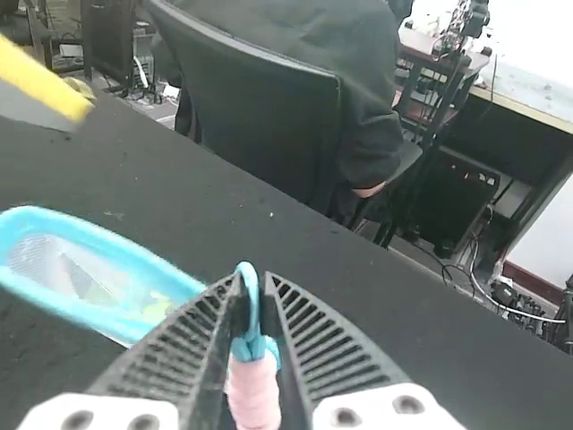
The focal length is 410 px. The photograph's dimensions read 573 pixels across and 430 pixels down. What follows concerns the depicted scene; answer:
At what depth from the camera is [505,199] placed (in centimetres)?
162.0

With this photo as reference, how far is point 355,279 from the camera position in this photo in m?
0.45

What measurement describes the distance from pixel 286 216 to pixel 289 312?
400 mm

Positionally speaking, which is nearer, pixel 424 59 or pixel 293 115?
pixel 293 115

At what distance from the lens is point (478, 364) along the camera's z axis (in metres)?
0.39

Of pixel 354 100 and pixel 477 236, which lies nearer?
pixel 354 100

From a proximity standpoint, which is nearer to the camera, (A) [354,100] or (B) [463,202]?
(A) [354,100]

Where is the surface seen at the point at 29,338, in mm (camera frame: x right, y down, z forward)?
(-201, 101, 324)

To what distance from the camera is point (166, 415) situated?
7.1 centimetres

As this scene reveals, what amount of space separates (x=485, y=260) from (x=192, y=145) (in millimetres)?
1499

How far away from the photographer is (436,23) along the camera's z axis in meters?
1.32

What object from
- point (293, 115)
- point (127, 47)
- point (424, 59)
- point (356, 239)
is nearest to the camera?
point (356, 239)

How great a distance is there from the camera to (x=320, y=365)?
0.09 metres

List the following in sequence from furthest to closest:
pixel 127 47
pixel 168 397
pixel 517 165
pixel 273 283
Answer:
pixel 127 47 → pixel 517 165 → pixel 273 283 → pixel 168 397

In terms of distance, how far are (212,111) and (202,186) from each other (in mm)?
249

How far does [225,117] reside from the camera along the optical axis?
717 mm

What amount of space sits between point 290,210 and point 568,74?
1.48 meters

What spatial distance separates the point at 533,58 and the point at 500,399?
149.8cm

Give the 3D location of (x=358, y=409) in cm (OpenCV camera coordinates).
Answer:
(1.4, 3.6, 7.5)

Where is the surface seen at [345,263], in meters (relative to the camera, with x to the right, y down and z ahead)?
(0.073, 0.060, 0.464)

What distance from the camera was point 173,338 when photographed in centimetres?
9.8

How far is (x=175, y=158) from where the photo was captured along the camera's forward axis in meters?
0.56

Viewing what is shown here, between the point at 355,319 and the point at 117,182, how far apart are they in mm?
321
